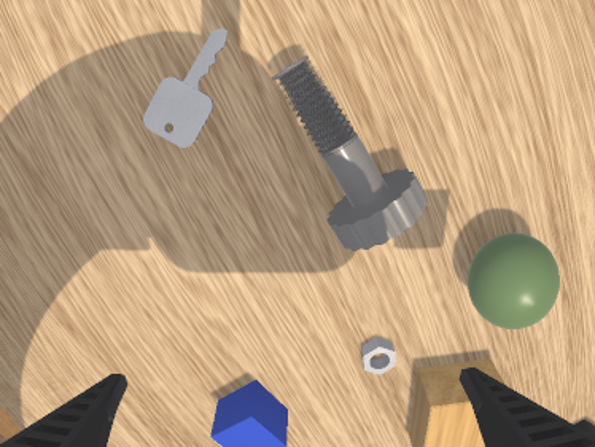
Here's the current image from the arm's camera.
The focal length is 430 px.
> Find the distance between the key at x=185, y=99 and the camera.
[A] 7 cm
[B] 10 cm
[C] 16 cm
[C] 16 cm
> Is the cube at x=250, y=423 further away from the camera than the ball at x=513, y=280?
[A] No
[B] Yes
[B] Yes
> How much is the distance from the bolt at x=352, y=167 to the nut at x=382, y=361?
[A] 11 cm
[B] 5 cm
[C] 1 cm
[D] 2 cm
[A] 11 cm
